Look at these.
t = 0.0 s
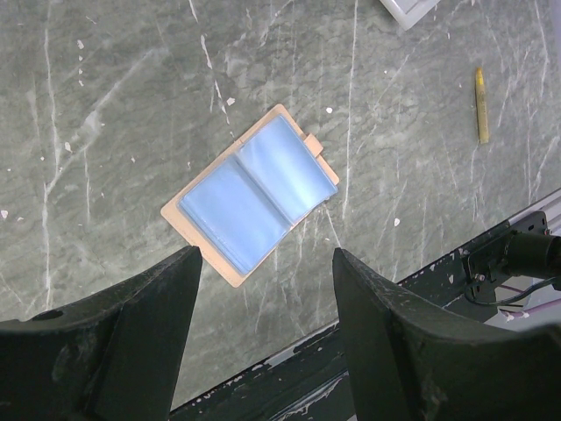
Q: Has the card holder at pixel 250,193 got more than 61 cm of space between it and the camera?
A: no
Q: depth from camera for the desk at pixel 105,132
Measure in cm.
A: Roughly 28.2 cm from the viewpoint.
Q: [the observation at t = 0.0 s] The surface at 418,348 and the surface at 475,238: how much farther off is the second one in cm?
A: I'd say 42.9 cm.
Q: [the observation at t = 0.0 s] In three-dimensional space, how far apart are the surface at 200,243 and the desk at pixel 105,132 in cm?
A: Just about 12.3 cm.
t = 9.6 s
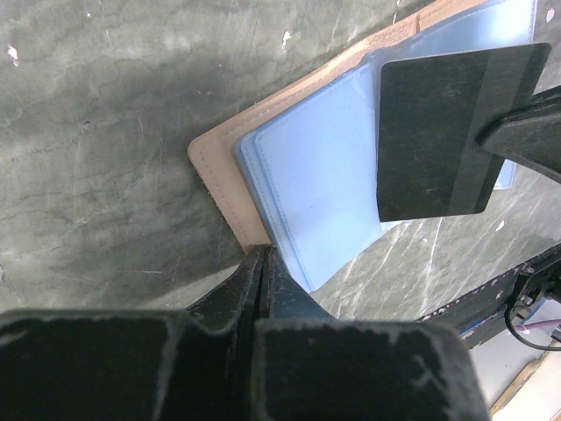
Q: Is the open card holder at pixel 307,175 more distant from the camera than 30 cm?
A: no
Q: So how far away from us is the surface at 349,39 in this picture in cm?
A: Estimated at 12.6 cm.
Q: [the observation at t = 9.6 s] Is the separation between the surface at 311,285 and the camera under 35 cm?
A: yes
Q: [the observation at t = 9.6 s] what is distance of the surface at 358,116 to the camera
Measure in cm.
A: The surface at 358,116 sits about 13.2 cm away.
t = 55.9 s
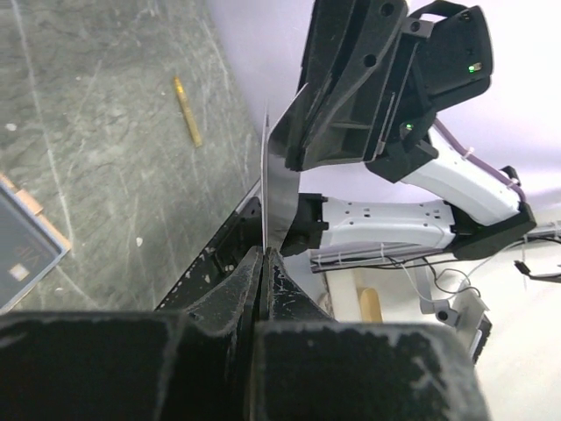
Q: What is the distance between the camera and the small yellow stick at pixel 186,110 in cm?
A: Roughly 50.9 cm.
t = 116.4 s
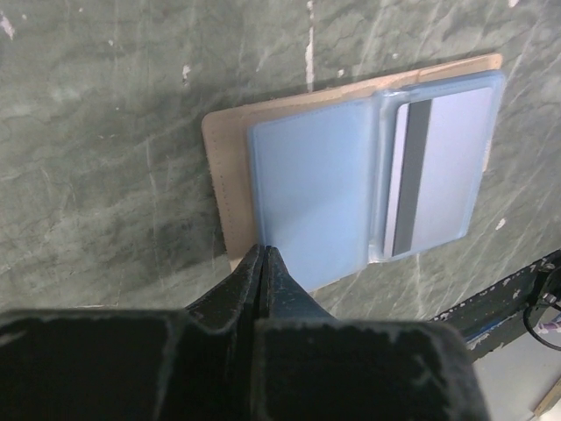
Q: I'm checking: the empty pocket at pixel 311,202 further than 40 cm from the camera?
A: no
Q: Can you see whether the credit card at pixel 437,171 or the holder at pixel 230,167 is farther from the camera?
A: The credit card, by depth.
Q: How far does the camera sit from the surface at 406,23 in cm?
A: Depth: 14.4 cm.
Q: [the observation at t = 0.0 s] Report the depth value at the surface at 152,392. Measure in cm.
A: About 9.6 cm.
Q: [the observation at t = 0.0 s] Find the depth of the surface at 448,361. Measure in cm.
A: Looks like 5.0 cm.
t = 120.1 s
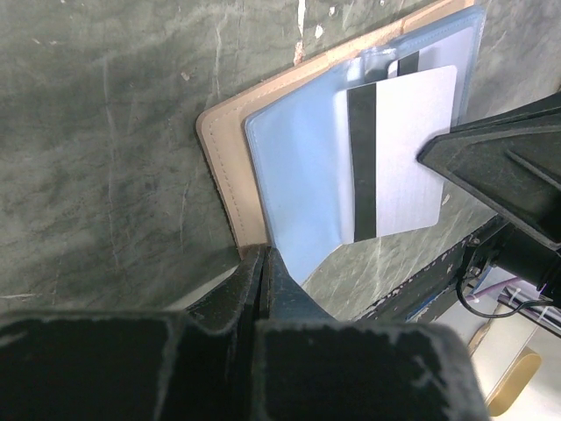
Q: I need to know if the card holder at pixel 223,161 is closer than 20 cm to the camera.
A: yes
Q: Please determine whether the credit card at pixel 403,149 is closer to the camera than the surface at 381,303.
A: yes
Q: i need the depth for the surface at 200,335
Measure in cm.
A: I'd say 3.9 cm.
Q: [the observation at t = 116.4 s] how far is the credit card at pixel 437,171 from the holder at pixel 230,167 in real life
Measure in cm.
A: My estimate is 10.8 cm.
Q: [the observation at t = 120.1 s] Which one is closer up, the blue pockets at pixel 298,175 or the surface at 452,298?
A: That's the blue pockets at pixel 298,175.
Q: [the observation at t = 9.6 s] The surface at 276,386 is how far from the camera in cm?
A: It's 3.0 cm away.
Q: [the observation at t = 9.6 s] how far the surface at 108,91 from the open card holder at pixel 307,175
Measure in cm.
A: Looks like 7.2 cm.
